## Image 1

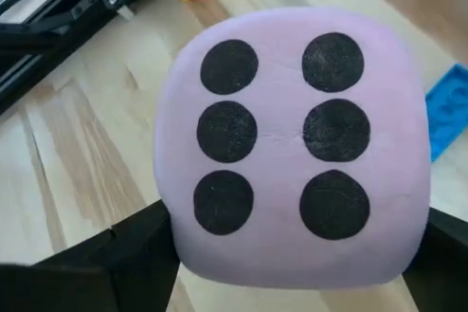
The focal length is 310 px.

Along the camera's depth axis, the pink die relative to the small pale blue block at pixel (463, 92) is closer.
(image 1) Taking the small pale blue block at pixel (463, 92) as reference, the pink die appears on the left side in the photo.
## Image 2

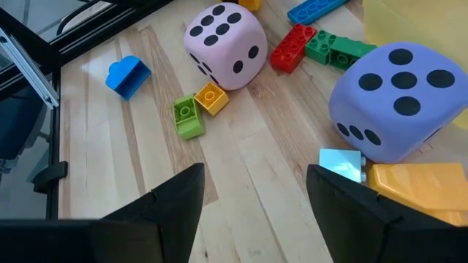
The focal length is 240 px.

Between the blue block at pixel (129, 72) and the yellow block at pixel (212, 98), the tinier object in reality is the yellow block.
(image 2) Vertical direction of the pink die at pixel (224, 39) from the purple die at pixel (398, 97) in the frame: up
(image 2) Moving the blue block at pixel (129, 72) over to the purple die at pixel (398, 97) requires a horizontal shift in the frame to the right.
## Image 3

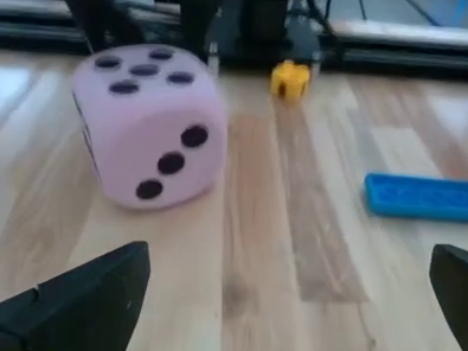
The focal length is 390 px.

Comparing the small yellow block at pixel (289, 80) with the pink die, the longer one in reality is the pink die.
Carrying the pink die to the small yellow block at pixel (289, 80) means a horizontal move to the right in the frame.
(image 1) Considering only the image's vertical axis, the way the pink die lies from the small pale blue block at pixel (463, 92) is down.
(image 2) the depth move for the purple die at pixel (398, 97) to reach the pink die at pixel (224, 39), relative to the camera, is farther
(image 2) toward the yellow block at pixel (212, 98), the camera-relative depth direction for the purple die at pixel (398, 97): farther
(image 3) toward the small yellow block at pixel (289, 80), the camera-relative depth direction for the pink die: farther
